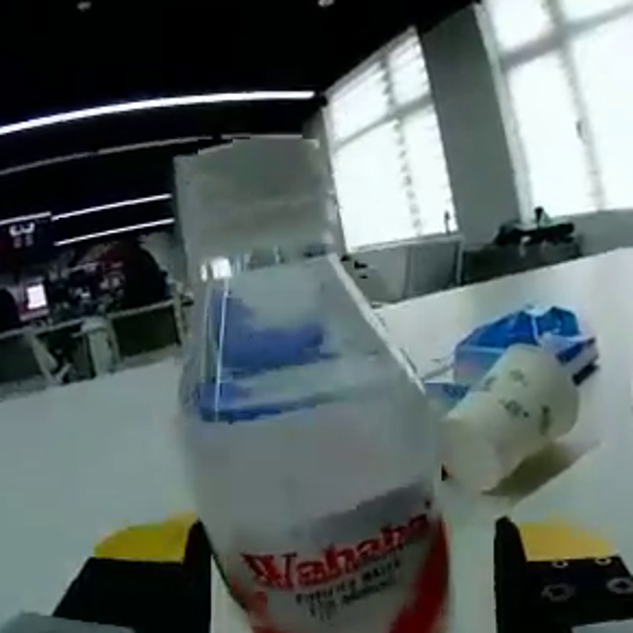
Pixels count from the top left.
### longest dimension the white cap
[inches]
1.2 inches

### What distance is the white cap from the camera at (inches)?
3.1 inches

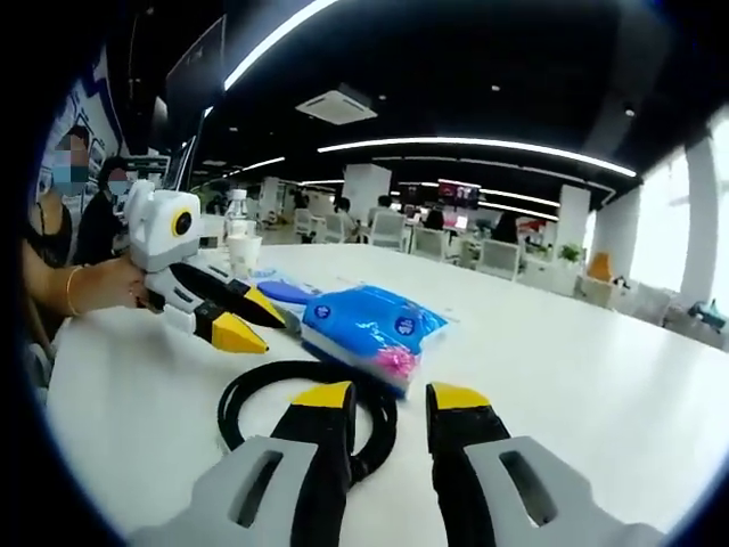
### What distance is the cup at <244, 247> from the camera at (inches)?
16.2 inches

